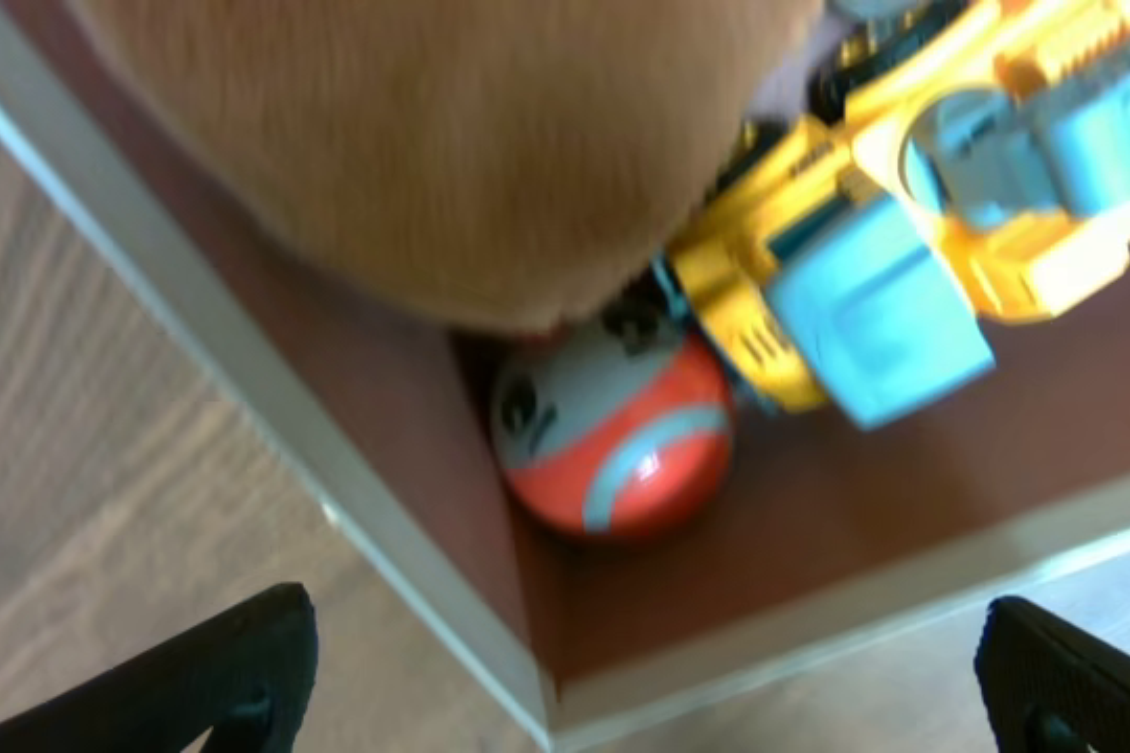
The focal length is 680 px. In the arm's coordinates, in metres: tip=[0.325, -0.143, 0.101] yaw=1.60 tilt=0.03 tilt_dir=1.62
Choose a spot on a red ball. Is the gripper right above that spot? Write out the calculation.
Red ball: at (614, 404)
Going straight down, the gripper lands at: (640, 426)
Gap right in the image ≈ -0.006 m
Gap up in the image ≈ 0.004 m
Image right, in the arm's axes = (cos(yaw), sin(yaw)) = (cos(1.60), sin(1.60)) = (-0.029, 1.000)
Image up, in the arm's axes = (-sin(yaw), cos(yaw)) = (-1.000, -0.029)
Move = gap right × image right + gap up × image up = -0.006 × (-0.029, 1.000) + 0.004 × (-1.000, -0.029) = (-0.004, -0.006) m
Target = tip + move = (0.325, -0.143) + (-0.004, -0.006) = (0.321, -0.149) m
Length of the move = √((-0.004)² + (-0.006)²) = 0.007 m
Lined up (within 0.02 m)? 0.007 < 0.02, so yes
